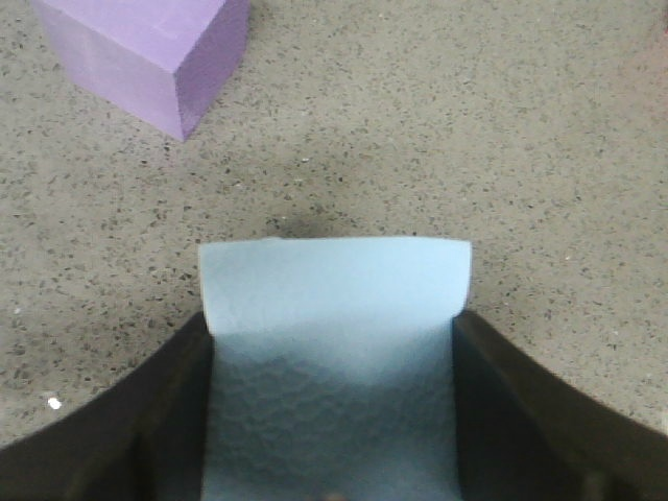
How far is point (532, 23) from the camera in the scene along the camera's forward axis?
30.9 centimetres

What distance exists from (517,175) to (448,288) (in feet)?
0.62

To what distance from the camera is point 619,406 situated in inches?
10.08

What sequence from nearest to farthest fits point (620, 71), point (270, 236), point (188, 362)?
point (188, 362) < point (270, 236) < point (620, 71)

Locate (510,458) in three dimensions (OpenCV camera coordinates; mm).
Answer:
(28, 36, 81)

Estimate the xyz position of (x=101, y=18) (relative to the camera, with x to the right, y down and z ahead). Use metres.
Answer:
(-0.083, -0.074, 0.183)

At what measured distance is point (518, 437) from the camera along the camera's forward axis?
0.259 ft

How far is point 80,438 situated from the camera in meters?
0.07

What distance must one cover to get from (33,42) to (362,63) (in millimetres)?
158

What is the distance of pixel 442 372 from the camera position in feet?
0.35

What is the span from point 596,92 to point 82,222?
0.943 feet

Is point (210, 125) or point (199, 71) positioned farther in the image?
point (210, 125)

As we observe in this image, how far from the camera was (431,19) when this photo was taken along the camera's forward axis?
29.3 cm

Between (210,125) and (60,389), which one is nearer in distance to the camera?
(60,389)

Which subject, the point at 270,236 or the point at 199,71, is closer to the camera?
the point at 199,71

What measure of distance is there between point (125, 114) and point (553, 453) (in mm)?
226

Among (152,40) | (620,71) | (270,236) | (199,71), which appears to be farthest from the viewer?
(620,71)

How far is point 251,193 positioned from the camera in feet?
0.79

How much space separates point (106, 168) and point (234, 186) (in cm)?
5.6

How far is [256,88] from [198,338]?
18.2 cm

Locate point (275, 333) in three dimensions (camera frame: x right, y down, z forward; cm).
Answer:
(-1.2, 2.2, 10.4)

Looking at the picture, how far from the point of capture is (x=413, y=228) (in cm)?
25.6

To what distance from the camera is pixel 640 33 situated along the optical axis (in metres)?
0.33
